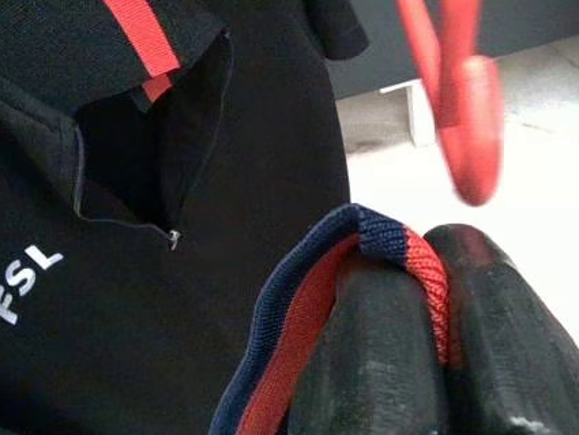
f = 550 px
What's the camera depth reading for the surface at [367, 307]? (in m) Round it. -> 0.07 m
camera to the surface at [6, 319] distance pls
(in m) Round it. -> 0.27 m
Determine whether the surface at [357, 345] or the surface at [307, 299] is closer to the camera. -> the surface at [357, 345]
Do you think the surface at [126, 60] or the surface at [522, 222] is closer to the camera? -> the surface at [126, 60]
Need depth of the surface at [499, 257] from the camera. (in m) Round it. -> 0.08 m
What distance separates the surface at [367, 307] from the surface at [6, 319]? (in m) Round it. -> 0.25 m
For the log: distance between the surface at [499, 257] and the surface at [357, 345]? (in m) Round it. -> 0.03 m
